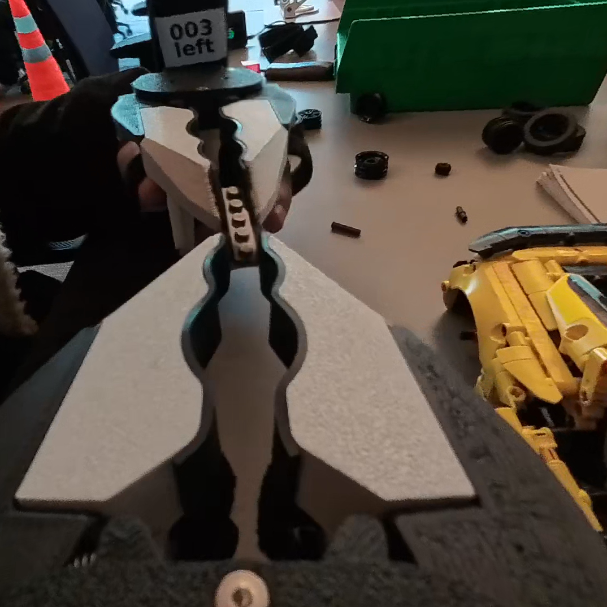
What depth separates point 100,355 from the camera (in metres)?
0.084

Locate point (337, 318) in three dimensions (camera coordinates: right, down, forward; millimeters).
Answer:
(6, 3, 99)

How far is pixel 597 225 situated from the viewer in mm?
272

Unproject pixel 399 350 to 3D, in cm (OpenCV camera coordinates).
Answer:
(1.8, 0.9, 9.3)

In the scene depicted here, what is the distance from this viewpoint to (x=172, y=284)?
0.106 meters

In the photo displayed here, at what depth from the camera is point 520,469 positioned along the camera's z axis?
0.073m

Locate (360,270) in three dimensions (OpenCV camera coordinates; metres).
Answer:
(0.038, -0.024, 0.331)

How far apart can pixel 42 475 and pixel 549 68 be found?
60.3 cm

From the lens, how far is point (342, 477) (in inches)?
2.69

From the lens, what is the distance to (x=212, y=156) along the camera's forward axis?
9.17 inches

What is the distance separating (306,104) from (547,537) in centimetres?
60.0

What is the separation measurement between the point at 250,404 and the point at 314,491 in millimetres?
179

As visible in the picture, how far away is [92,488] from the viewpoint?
63 millimetres

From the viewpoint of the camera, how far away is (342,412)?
7.9 centimetres

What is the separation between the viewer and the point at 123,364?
8.3 centimetres
